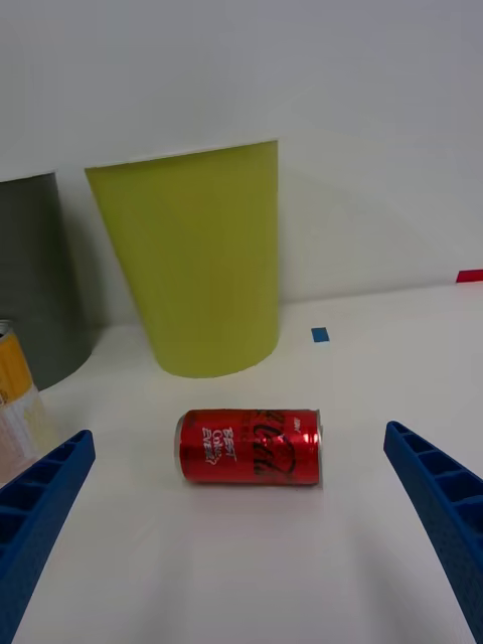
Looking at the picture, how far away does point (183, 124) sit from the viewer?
48.2 centimetres

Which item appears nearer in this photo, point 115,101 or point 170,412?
point 170,412

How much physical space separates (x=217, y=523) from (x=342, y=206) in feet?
1.380

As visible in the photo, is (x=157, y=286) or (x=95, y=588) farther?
(x=157, y=286)

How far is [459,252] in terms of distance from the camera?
0.558m

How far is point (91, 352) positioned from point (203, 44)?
398 millimetres

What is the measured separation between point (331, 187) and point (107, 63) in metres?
0.308

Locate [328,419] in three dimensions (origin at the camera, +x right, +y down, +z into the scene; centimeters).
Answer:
(7.9, 8.6, 35.1)

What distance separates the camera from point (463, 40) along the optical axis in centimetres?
44.4

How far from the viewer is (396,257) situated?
562mm

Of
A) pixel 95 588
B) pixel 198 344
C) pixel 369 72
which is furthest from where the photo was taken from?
pixel 369 72

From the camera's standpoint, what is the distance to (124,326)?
588 mm

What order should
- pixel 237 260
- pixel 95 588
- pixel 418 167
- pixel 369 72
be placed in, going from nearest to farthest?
pixel 95 588 → pixel 237 260 → pixel 369 72 → pixel 418 167

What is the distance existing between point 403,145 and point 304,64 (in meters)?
0.157

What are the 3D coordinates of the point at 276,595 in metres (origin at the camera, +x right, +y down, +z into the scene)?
(0.021, 0.156, 0.224)

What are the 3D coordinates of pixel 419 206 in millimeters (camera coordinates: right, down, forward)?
(242, -157, 530)

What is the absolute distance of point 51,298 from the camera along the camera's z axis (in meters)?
0.438

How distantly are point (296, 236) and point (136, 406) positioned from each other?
0.310 m

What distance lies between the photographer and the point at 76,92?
465 millimetres

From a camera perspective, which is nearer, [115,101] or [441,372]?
[441,372]

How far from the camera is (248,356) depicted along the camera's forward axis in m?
0.436

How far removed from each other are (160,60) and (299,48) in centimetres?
16.0

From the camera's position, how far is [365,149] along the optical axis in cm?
49.6
